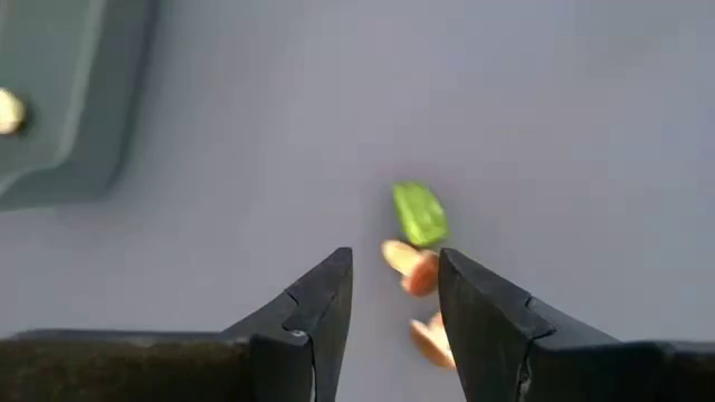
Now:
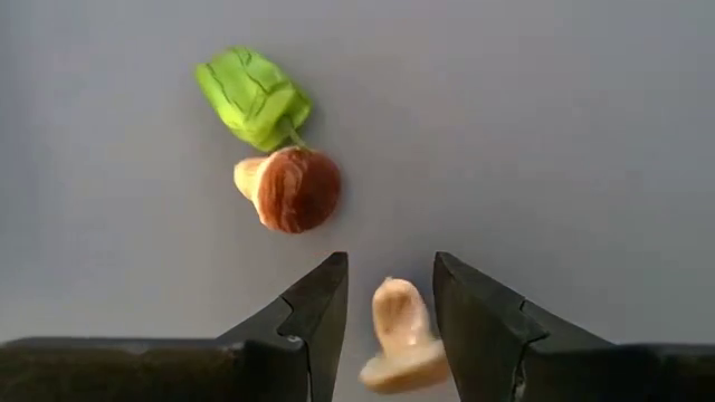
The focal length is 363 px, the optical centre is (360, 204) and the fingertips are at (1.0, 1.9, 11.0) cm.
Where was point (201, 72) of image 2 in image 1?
[401, 195]
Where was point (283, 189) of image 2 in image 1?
[425, 274]
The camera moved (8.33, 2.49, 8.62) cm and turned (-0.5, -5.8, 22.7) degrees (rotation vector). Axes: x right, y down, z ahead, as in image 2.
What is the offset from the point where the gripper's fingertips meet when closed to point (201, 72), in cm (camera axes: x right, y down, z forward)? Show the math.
Match in image 1: (401, 195)
Lens distortion: small
With the camera's turn undone = (401, 195) rotated by (0.5, 5.8, -22.7) degrees = (430, 169)
Shift in x = 430 − 201 = 229 px
Pixels from centre = 430 − 360 = 70 px
Depth = (focal length × move right − pixels from centre × move ahead) ÷ shift = (363 × 8.33 − 70 × 8.62) ÷ 229 = (3023.79 − 603.4) ÷ 229 = 2420.39 ÷ 229 = 10.6 cm
Right of the camera = (x − centre x) × depth ÷ focal length = (201 − 360) × 10.6 ÷ 363 = -4.6 cm
Down from the camera = (y − centre y) × depth ÷ focal length = (72 − 204) × 10.6 ÷ 363 = -3.9 cm
Offset = (right, down, depth) − fingertips = (-4.6, -3.9, 10.6) − (1.0, 1.9, 11.0) = (-5.6, -5.8, -0.4) cm
Between the fingers? no
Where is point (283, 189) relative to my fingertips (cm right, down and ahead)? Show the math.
Match in image 1: (425, 274)
Lens distortion: small
With the camera's turn undone = (425, 274) rotated by (0.5, 5.8, -22.7) degrees = (485, 234)
Shift in x = 485 − 283 = 202 px
Pixels from centre = 485 − 360 = 125 px
Depth = (focal length × move right − pixels from centre × move ahead) ÷ shift = (363 × 8.33 − 125 × 8.62) ÷ 202 = (3023.79 − 1077.5) ÷ 202 = 1946.29 ÷ 202 = 9.6 cm
Right of the camera = (x − centre x) × depth ÷ focal length = (283 − 360) × 9.6 ÷ 363 = -2.0 cm
Down from the camera = (y − centre y) × depth ÷ focal length = (189 − 204) × 9.6 ÷ 363 = -0.4 cm
Offset = (right, down, depth) − fingertips = (-2.0, -0.4, 9.6) − (1.0, 1.9, 11.0) = (-3.0, -2.3, -1.4) cm
Between the fingers? no
